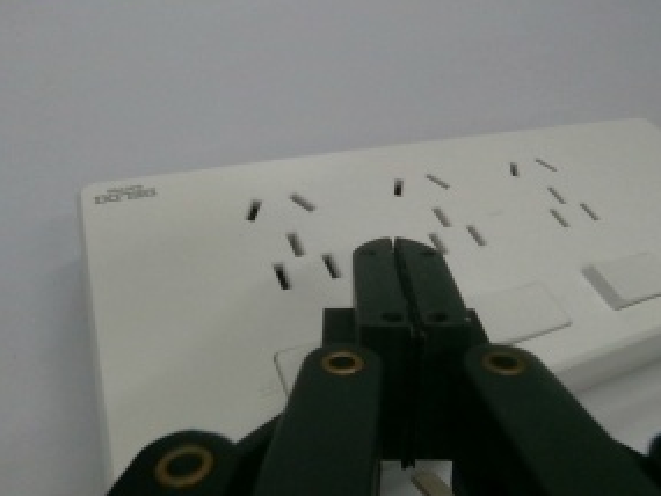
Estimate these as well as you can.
Comparing the surface at (339, 31) and the surface at (89, 228), the smaller distance from the camera belongs to the surface at (89, 228).
The distance from the camera to the surface at (311, 191) exceeds that to the white power strip at pixel (198, 279) by three centimetres.
The actual distance between the white power strip at pixel (198, 279) and the surface at (311, 191) is close to four centimetres.
Between the surface at (63, 154) and the surface at (288, 265), the nearer to the camera turns out to be the surface at (288, 265).
Between the surface at (288, 265) and the surface at (89, 228), the distance is five centimetres.
The surface at (592, 358) appears at a camera distance of twelve centimetres.
Relative to the camera, the surface at (571, 341) sits at a depth of twelve centimetres.
